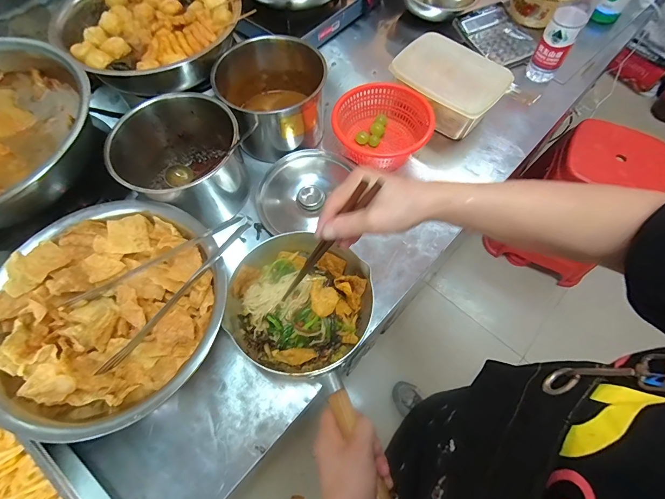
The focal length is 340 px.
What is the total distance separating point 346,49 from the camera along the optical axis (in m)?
0.796

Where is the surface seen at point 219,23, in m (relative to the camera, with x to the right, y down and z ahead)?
(-0.198, -0.396, 0.593)

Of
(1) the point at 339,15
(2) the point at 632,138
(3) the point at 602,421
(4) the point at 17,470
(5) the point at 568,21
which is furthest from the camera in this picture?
(2) the point at 632,138

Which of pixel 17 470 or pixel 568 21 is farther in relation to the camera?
pixel 568 21

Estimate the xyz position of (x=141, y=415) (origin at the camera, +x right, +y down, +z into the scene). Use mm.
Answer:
(-215, 187, 380)

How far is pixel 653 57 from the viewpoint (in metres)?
1.683

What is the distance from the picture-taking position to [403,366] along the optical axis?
4.497 feet

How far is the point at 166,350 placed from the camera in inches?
19.02

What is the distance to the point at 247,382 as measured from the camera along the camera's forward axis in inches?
19.13

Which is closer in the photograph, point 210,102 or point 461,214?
point 461,214

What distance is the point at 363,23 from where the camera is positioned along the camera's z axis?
2.711ft

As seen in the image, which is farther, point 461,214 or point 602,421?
point 461,214

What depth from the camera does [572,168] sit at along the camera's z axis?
3.394 feet

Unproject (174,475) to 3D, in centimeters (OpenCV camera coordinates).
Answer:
(-20.5, 29.2, 43.8)

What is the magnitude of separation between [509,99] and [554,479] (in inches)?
29.14

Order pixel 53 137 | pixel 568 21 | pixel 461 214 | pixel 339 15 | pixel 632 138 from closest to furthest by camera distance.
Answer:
pixel 461 214 → pixel 53 137 → pixel 568 21 → pixel 339 15 → pixel 632 138

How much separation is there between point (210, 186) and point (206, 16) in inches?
12.18

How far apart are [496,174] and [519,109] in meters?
0.178

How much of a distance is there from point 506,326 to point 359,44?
108.1 cm

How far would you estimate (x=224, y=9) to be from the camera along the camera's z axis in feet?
1.983

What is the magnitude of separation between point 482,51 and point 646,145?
2.212 feet

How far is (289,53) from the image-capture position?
63.0 cm

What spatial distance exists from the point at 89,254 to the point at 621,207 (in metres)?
0.644
